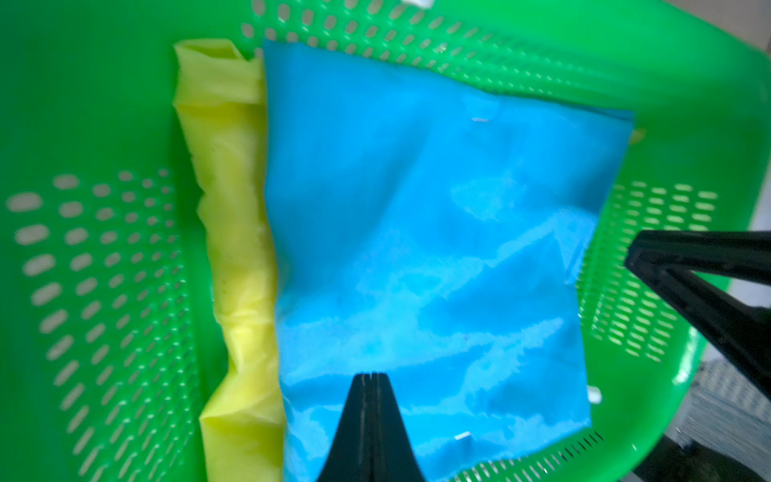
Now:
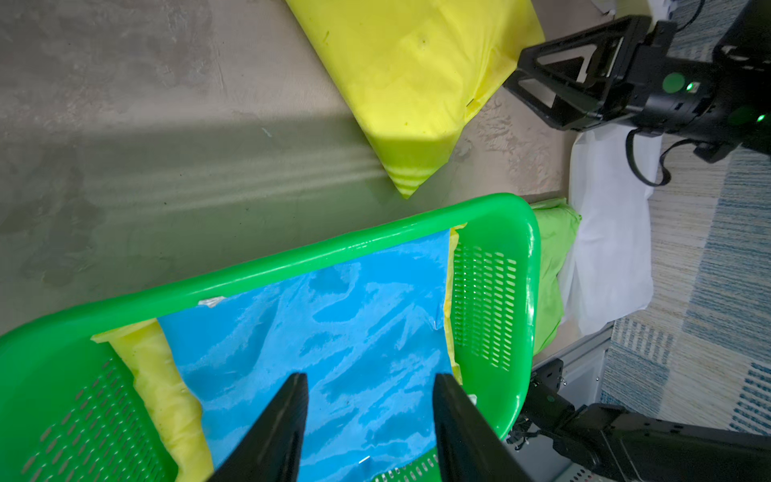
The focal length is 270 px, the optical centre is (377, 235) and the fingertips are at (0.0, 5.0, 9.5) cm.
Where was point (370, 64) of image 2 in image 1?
out of view
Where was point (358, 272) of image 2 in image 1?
[522, 134]
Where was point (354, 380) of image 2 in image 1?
[474, 310]
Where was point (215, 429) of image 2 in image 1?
[291, 320]
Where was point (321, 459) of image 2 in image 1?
[419, 413]
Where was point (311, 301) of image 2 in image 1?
[459, 153]
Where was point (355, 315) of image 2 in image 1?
[492, 212]
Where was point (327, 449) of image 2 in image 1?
[427, 398]
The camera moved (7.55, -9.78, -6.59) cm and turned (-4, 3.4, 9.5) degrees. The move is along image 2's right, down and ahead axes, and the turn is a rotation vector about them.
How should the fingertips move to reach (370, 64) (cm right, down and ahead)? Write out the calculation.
In image 1: out of view, so can't triangulate
Depth ≈ 20.3 cm
Right of the camera ≈ -0.6 cm
Down from the camera ≈ -12.1 cm
Offset = (right, down, depth) - fingertips = (-0.6, -12.1, 20.3) - (0.0, 5.0, 9.5) = (-0.6, -17.1, 10.8) cm
Between the fingers? no
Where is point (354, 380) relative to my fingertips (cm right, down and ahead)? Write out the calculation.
In image 1: (474, 310)
Lens distortion: small
With the camera's turn undone = (474, 310) rotated by (4, -3.4, -9.5) degrees = (464, 274)
Shift in x = 464 - 354 = 110 px
Pixels from centre = 464 - 377 = 87 px
Depth = (focal length × move right - pixels from centre × move ahead) / shift = (270 × 7.55 - 87 × (-6.59)) / 110 = (2038.5 - (-573.33)) / 110 = 2611.83 / 110 = 23.7 cm
Right of the camera ≈ -2.0 cm
Down from the camera ≈ 12.0 cm
Offset = (right, down, depth) - fingertips = (-2.0, 12.0, 23.7) - (0.0, 5.0, 9.5) = (-2.0, 7.0, 14.2) cm
Between the fingers? no
